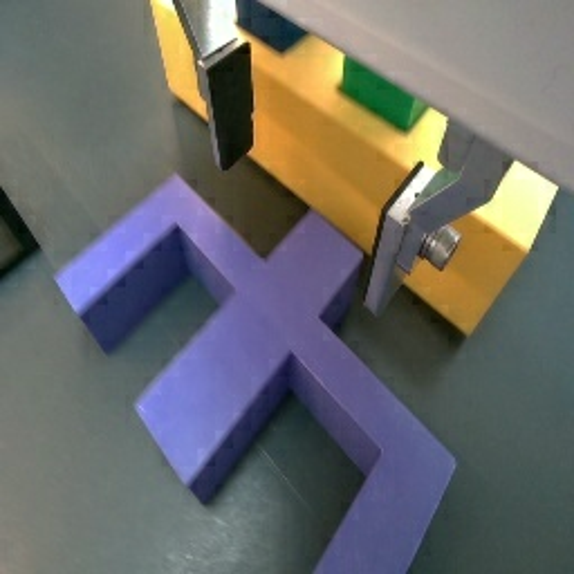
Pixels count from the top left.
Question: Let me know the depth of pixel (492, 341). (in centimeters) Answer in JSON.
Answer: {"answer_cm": 17}

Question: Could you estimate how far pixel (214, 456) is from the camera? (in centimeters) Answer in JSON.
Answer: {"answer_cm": 12}

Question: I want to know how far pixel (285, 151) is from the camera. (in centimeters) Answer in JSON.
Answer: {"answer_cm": 20}

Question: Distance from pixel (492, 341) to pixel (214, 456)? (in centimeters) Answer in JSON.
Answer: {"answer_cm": 14}

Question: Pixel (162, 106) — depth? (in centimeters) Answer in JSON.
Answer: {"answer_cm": 25}

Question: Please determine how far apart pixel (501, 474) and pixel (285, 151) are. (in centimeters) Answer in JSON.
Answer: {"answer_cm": 15}

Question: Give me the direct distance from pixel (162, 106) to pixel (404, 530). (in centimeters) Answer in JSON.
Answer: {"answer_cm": 25}

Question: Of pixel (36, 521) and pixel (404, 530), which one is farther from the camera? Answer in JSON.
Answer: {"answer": "pixel (36, 521)"}

